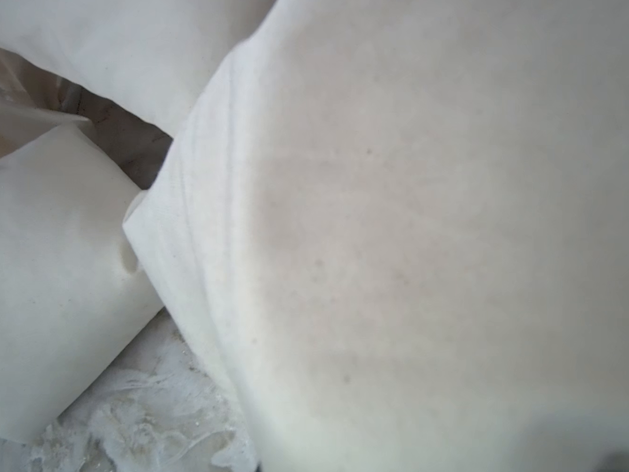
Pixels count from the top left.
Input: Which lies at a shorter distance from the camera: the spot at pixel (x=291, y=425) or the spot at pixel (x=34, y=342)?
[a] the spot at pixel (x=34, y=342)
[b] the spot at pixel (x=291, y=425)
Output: b
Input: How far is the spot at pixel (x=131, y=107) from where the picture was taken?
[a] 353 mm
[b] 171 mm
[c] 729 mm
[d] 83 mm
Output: b
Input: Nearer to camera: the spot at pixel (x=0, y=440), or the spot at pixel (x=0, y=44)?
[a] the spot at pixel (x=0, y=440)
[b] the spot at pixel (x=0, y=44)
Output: b
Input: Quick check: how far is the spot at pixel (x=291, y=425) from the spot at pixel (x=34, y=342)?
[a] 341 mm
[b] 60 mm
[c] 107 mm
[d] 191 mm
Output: d
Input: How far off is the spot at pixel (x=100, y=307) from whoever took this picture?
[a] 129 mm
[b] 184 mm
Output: b
